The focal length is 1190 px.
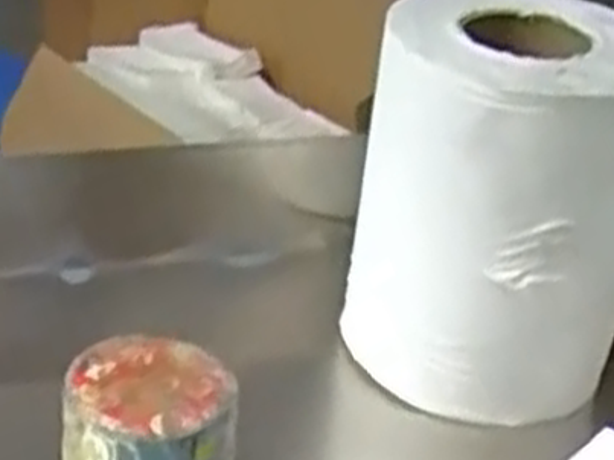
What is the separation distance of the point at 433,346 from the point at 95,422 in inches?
9.79

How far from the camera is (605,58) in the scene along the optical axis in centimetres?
70.0

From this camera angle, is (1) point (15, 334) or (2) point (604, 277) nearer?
(2) point (604, 277)

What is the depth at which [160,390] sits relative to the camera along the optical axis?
0.611 m

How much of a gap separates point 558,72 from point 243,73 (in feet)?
5.615

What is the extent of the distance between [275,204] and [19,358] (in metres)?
0.227

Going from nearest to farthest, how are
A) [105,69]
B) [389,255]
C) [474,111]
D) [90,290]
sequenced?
1. [474,111]
2. [389,255]
3. [90,290]
4. [105,69]

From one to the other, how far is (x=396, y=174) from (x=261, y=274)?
0.683ft

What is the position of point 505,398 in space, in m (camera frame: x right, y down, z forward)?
(0.124, 0.106, 0.765)

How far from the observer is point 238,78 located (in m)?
2.351

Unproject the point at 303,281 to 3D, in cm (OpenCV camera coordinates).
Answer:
(-0.3, 4.1, 95.4)

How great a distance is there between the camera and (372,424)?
809 mm

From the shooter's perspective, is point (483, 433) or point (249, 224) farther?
point (249, 224)

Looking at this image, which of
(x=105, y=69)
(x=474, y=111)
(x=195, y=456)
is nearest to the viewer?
(x=195, y=456)

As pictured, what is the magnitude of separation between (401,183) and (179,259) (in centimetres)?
20.6

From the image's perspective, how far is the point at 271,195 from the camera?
2.846 feet

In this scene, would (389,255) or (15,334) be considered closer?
(389,255)

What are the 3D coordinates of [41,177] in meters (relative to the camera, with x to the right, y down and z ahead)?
(-0.180, -0.036, 0.803)

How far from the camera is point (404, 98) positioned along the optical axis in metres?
0.728

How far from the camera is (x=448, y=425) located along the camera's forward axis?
78.3 cm

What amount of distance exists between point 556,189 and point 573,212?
2.1 cm

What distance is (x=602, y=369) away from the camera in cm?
79.5

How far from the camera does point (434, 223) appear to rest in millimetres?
728
